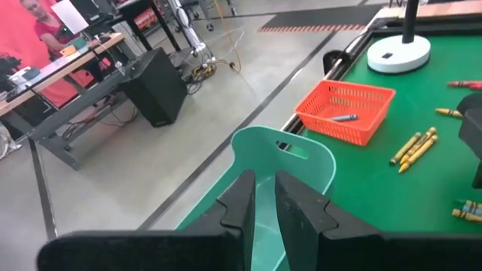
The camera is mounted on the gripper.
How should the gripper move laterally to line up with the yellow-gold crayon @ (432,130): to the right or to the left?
Right
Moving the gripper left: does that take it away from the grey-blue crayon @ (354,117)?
Yes
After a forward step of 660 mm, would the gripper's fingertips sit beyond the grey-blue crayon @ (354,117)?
Yes
